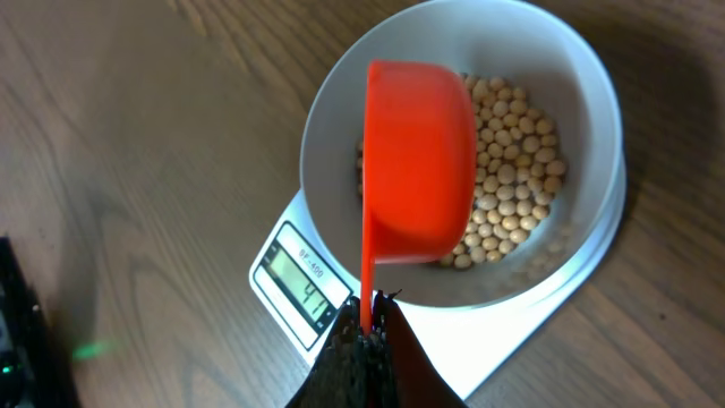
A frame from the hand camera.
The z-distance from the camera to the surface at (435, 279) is 15.9 centimeters.
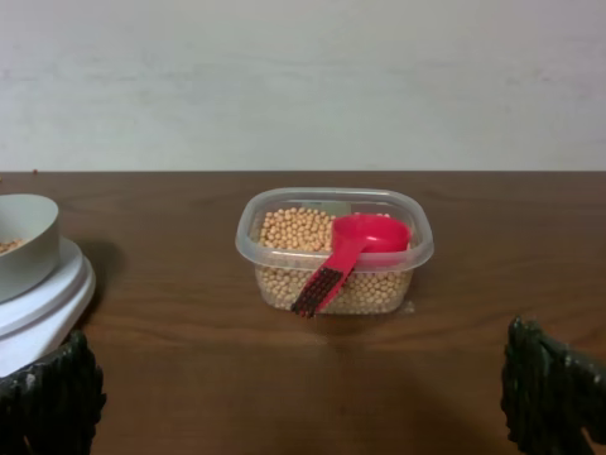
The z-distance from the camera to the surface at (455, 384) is 29.1 centimeters.
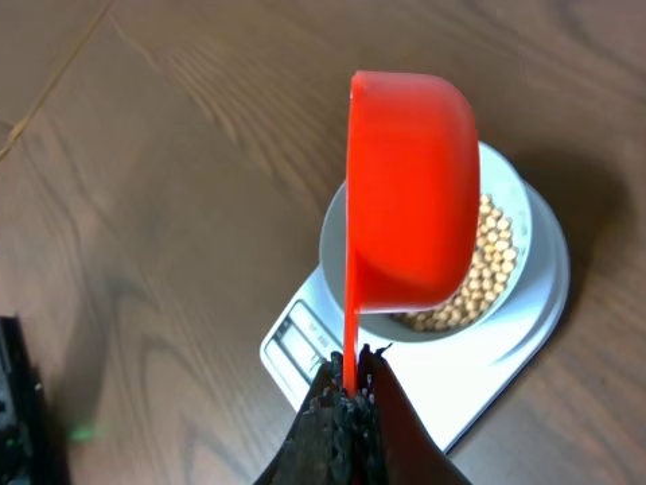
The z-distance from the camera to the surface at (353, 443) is 6.5 centimeters.
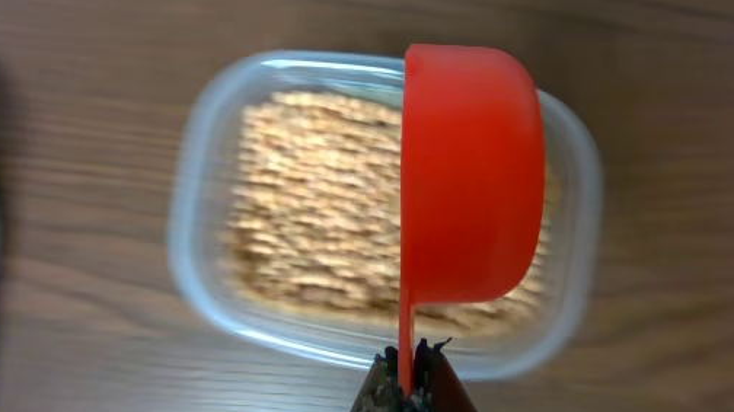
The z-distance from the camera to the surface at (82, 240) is 27.1 centimeters.
